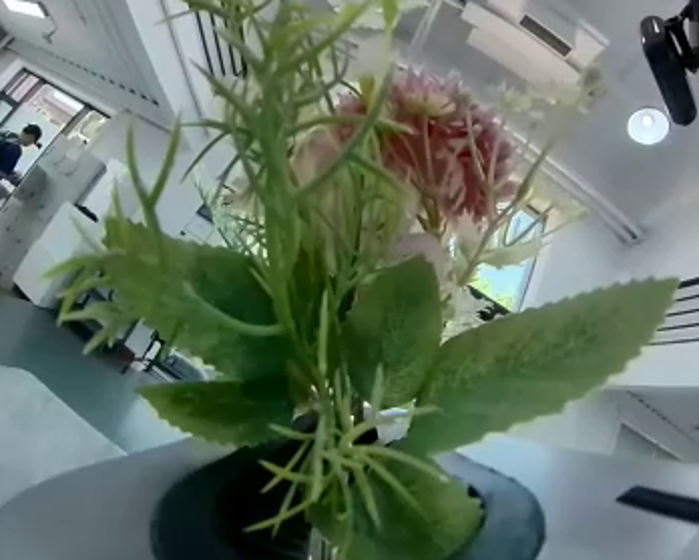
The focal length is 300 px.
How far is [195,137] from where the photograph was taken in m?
3.212

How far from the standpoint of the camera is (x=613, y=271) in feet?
13.319

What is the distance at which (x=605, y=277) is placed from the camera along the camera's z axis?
13.142ft

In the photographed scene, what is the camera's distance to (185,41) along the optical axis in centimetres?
211.2

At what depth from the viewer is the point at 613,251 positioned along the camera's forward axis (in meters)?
4.156

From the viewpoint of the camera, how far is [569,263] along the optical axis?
3.968m

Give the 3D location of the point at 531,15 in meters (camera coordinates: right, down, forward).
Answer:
(1.936, -2.749, 2.255)

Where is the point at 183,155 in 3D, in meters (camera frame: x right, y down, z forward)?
(-2.030, -1.518, 3.257)

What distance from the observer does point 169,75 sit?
2.270m

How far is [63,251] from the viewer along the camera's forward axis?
2.332 metres

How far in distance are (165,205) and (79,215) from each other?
3.136 ft

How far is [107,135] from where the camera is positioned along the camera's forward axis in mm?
3120

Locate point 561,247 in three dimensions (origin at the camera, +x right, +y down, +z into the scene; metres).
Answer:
(3.166, -0.451, 4.012)
